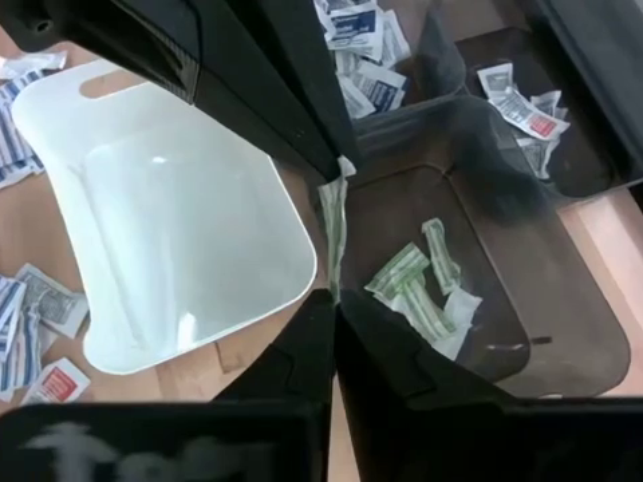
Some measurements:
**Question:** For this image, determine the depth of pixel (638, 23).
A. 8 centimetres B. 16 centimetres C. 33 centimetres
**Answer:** C

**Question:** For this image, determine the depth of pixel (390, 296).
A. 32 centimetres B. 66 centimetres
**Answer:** A

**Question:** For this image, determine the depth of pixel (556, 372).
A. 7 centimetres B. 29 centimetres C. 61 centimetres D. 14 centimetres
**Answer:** B

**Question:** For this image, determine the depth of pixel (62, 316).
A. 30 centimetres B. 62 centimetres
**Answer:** A

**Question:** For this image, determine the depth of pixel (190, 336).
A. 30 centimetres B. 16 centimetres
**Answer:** A

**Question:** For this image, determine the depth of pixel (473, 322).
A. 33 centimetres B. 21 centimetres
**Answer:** A

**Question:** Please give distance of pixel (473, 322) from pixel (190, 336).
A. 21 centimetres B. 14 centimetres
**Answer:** A

